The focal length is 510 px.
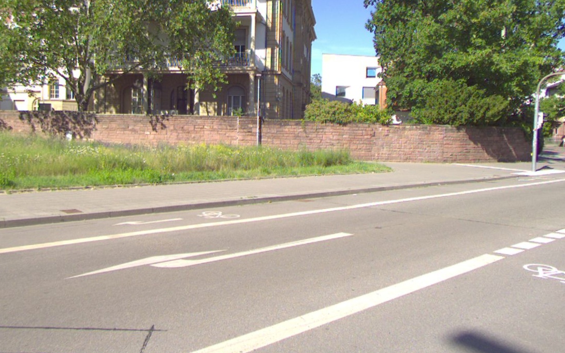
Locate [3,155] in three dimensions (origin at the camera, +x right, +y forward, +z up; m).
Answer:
(-7.52, 13.00, 0.51)

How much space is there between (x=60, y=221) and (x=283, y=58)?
3886 cm

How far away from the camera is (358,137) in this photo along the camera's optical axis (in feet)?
102

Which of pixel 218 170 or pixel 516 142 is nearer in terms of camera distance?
pixel 218 170

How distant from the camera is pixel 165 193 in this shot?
12107 millimetres

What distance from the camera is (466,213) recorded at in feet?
38.0

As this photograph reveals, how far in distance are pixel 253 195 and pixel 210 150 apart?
19.9ft

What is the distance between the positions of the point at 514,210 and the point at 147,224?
8.28 m

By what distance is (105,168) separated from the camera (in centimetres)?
1419

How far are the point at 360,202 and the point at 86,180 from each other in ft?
22.5

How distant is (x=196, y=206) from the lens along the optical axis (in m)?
11.2

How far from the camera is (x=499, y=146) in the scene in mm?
36602

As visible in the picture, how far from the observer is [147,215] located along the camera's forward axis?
991 centimetres

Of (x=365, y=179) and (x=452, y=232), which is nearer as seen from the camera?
(x=452, y=232)

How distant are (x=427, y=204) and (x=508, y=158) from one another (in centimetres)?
2707

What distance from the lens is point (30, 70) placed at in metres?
34.0

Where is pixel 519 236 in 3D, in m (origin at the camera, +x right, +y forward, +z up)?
(3.75, 8.99, -0.90)

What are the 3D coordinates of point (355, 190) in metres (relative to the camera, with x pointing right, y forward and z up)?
(2.10, 15.75, -0.38)

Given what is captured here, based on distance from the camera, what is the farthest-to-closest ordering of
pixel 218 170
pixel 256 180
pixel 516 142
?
pixel 516 142 → pixel 218 170 → pixel 256 180

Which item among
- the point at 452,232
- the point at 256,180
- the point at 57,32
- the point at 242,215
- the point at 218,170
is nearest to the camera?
the point at 452,232

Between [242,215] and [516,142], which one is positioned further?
[516,142]

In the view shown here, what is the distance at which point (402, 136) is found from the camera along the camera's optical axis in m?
32.1

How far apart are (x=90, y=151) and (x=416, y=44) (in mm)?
28033
